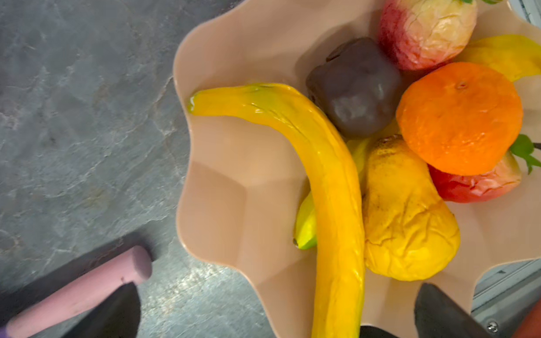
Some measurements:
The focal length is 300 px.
Prompt: Is the camera more than 22 cm away from point (425,305)?
A) Yes
B) No
Response: B

Prompt: Along the viewing direction, how far away is point (420,88)?
A) 31.2 cm
B) 16.4 cm
C) 8.7 cm
Response: B

Prompt: Depth estimate for point (204,312), please.
A) 26.7 cm
B) 13.4 cm
C) 18.9 cm
Response: A

Prompt: Which has more distance from the camera: point (149,244) or point (440,321)?
A) point (440,321)
B) point (149,244)
Response: B

Prompt: What's the camera depth reading for point (120,264)?
A) 35.4 cm
B) 22.9 cm
Response: B

Prompt: please estimate depth for point (399,305)
A) 21.6 cm
B) 38.9 cm
Response: A

